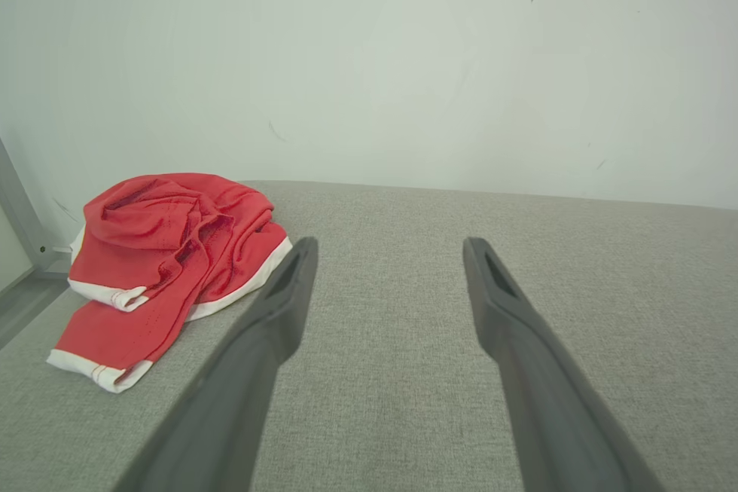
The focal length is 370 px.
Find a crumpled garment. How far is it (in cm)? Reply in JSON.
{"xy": [162, 251], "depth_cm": 28.9}
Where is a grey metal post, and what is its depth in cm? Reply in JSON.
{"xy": [3, 190], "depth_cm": 60.8}
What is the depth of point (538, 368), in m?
0.064
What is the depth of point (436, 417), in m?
0.203
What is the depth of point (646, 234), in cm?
38.0
